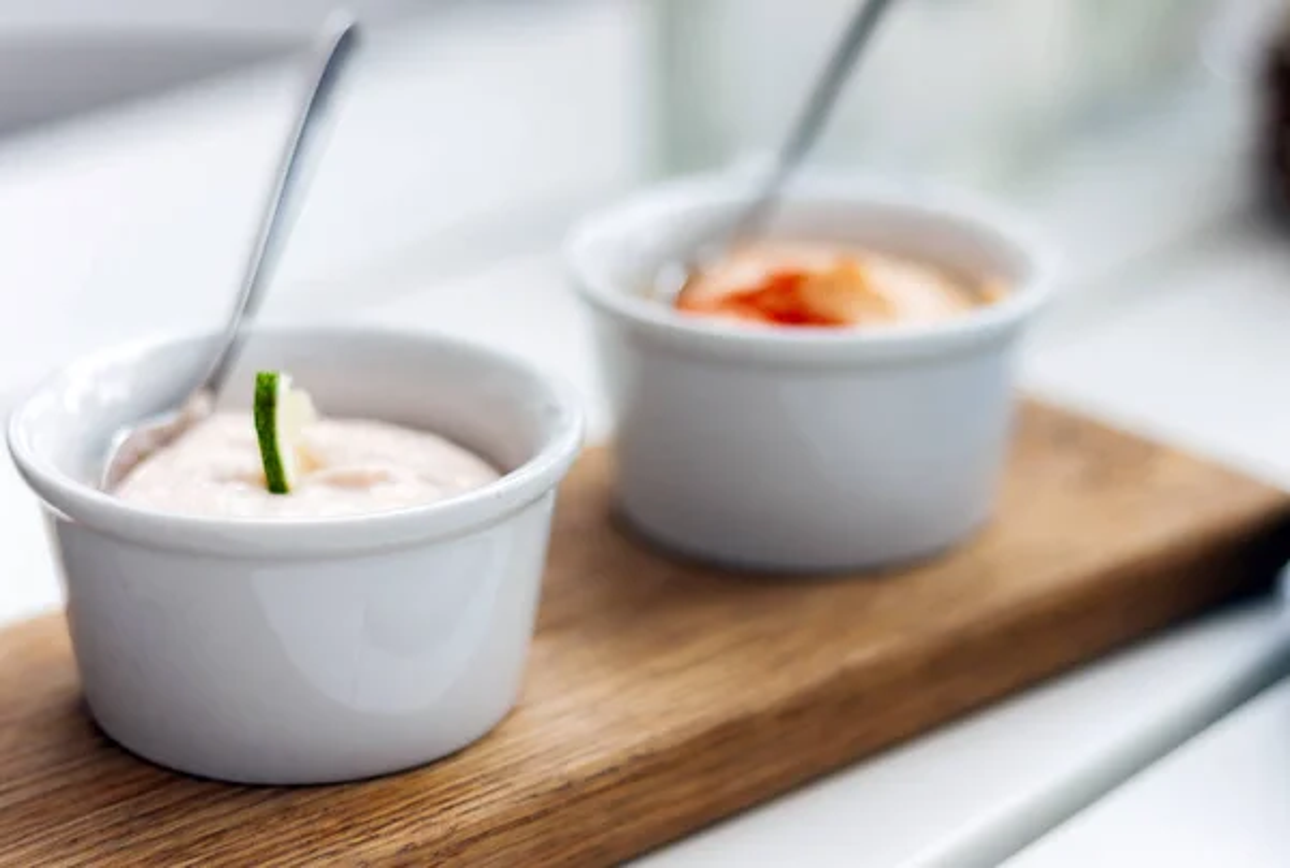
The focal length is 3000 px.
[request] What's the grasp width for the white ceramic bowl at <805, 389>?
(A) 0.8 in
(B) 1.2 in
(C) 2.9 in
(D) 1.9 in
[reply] C
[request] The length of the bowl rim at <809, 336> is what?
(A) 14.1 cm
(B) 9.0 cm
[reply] B
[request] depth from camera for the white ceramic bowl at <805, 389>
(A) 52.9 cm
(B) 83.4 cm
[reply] A
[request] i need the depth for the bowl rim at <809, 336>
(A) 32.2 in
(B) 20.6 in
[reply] B
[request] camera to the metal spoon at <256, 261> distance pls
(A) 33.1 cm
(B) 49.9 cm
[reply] B
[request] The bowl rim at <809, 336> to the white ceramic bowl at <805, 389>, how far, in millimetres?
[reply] 11 mm
